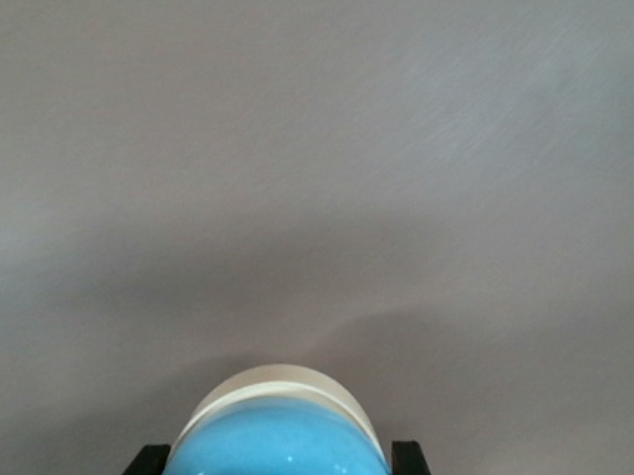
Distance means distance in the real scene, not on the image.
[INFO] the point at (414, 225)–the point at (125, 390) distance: 11.6 cm.
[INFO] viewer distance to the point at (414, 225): 19.1 cm.
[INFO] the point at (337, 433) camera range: 12.2 cm.
